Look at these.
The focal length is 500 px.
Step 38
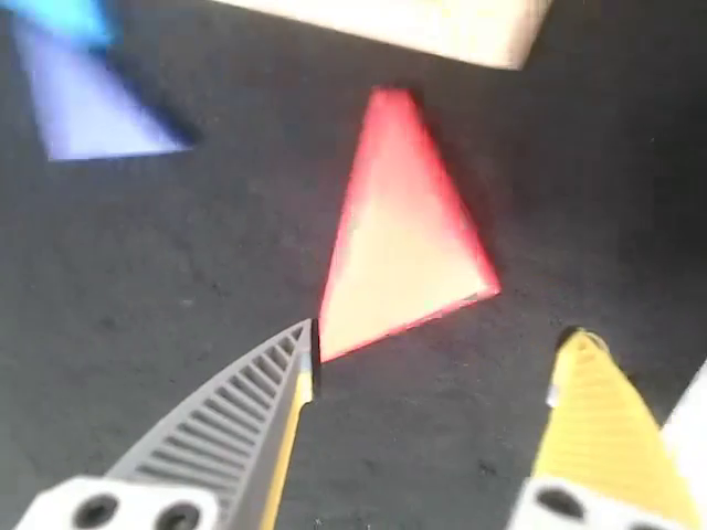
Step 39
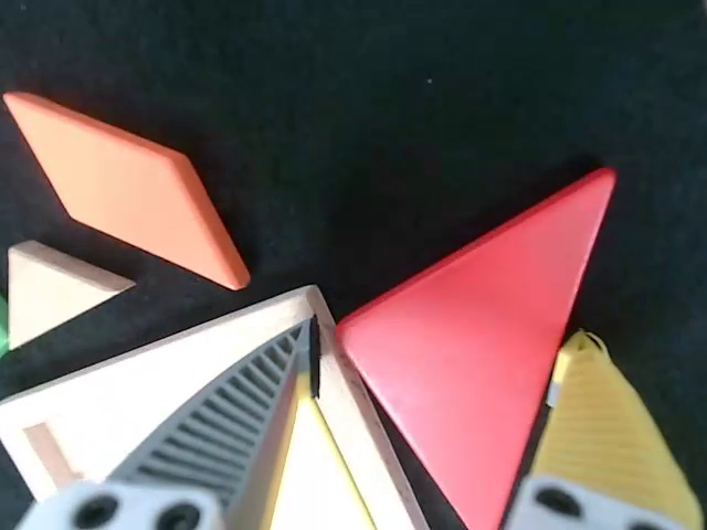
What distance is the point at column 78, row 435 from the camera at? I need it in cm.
16.4 centimetres

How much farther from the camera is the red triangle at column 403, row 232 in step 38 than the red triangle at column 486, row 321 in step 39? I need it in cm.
5.5 centimetres

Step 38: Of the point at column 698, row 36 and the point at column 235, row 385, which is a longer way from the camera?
the point at column 698, row 36

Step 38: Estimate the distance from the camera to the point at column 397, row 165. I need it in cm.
15.7 centimetres

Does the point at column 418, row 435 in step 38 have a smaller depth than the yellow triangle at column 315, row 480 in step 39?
no

